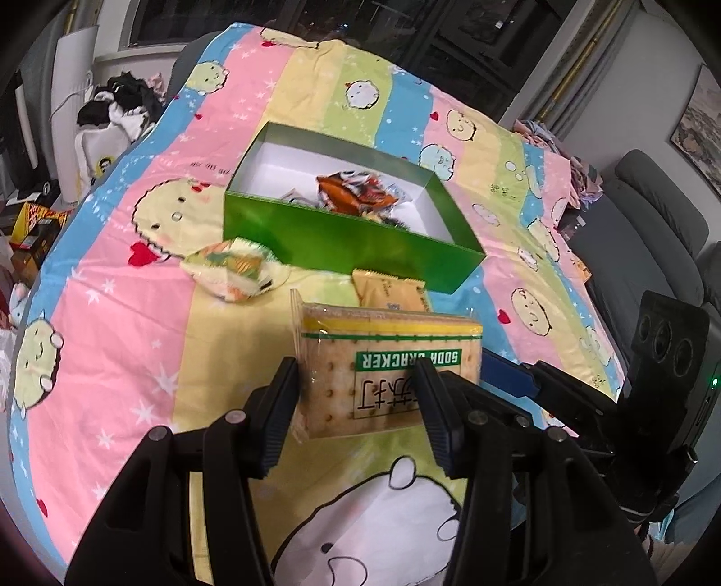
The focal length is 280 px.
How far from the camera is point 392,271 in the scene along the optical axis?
28.4 cm

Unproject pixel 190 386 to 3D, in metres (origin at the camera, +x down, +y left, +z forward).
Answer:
(0.064, 0.118, 0.156)

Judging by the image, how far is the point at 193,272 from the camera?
0.180 meters

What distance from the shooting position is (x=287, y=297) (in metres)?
0.239

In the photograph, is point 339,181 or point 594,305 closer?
point 339,181

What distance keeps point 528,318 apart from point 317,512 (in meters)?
0.391

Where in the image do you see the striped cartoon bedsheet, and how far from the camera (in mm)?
[135, 325], 156 mm

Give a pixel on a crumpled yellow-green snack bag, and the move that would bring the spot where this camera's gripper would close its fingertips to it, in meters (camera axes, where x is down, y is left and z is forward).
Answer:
(235, 271), offset (-0.051, 0.087, 0.047)

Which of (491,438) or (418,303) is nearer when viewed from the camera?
(491,438)

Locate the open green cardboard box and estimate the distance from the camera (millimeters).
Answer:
(343, 239), 242 millimeters

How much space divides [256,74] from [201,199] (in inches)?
13.48

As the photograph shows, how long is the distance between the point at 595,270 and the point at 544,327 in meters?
0.599

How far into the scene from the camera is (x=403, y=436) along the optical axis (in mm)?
191

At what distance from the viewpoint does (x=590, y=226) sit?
70.4 centimetres

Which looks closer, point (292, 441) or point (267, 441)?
point (267, 441)

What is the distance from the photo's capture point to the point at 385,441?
0.184m

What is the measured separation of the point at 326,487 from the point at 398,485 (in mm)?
50

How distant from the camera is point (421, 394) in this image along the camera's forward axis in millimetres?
102

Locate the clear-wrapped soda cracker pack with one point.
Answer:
[388,365]

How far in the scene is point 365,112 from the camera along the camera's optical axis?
1.643ft

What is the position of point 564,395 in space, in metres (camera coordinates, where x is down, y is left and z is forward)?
(0.061, -0.124, 0.127)
